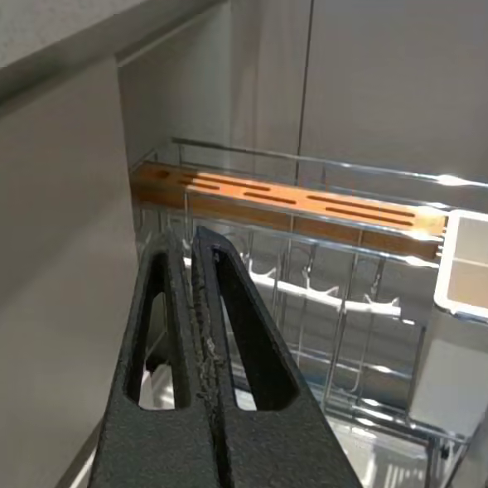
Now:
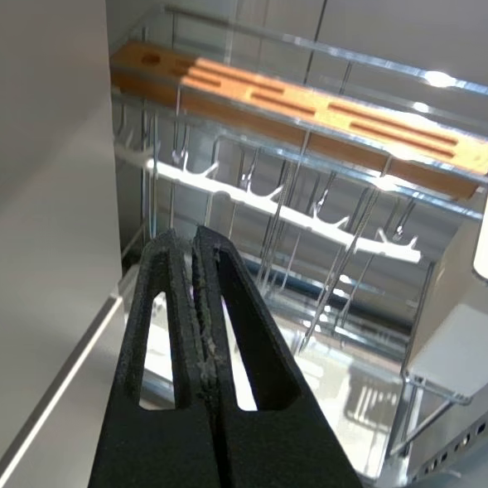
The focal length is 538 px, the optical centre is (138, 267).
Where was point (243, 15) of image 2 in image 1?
[235, 142]
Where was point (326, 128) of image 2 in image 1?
[307, 212]
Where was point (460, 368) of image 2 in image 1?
[452, 405]
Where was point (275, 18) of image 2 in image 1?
[261, 141]
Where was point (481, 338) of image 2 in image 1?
[461, 370]
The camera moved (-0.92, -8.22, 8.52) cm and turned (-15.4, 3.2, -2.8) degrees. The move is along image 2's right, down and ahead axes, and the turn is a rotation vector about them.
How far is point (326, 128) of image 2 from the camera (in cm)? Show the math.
In image 1: (307, 212)
Lens distortion: small
With the camera's turn undone = (307, 212) rotated by (15.4, -3.2, 2.8) degrees = (290, 69)
Disparity in y = 69 - 128 = -59 px
Pixels from centre = 69 - 267 = -198 px
Depth = (focal length * move down - pixels from centre * move ahead) / disparity = (538 * (-8.22) - (-198) * 8.52) / (-59) = (-4422.36 - (-1686.96)) / (-59) = -2735.4 / (-59) = 46.4 cm
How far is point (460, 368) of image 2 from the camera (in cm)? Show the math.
In image 1: (452, 405)
Lens distortion: small
With the camera's turn undone = (452, 405) rotated by (15.4, -3.2, 2.8) degrees = (400, 269)
Disparity in y = 269 - 368 = -99 px
Pixels from centre = 269 - 267 = 2 px
Depth = (focal length * move down - pixels from centre * move ahead) / disparity = (538 * (-8.22) - 2 * 8.52) / (-99) = (-4422.36 - 17.04) / (-99) = -4439.4 / (-99) = 44.8 cm
